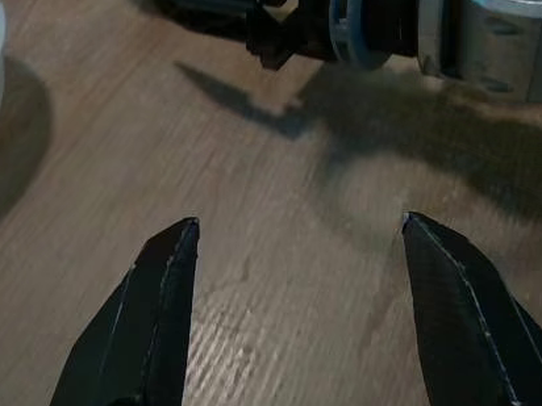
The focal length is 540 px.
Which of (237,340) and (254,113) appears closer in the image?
(237,340)

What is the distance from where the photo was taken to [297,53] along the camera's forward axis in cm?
25.0

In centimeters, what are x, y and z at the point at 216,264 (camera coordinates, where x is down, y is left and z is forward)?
(2.6, 2.3, 22.7)

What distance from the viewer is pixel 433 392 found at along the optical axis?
89mm

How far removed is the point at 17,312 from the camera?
0.218 metres

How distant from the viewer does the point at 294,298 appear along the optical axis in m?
0.217

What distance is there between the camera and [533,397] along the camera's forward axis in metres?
0.068

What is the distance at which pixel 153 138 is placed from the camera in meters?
0.266

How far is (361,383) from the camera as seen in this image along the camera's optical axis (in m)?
0.199

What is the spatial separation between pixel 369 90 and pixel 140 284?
0.719 feet

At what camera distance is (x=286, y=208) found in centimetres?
24.1

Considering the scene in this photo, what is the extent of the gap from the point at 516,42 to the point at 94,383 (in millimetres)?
181

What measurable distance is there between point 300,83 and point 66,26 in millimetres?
151

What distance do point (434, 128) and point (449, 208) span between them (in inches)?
1.82

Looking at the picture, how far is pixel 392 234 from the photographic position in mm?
231

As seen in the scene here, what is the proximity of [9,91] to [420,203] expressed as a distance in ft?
0.734

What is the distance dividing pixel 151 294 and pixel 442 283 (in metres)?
0.046

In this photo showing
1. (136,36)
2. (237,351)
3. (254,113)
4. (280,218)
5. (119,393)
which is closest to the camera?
(119,393)

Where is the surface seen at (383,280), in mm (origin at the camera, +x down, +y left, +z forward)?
(31, -45, 220)

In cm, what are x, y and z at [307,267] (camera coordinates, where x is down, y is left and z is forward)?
(2.6, -1.5, 22.5)

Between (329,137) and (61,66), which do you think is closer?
(329,137)

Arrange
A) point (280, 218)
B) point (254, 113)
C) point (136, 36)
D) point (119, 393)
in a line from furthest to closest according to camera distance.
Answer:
point (136, 36)
point (254, 113)
point (280, 218)
point (119, 393)

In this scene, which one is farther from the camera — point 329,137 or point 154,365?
point 329,137
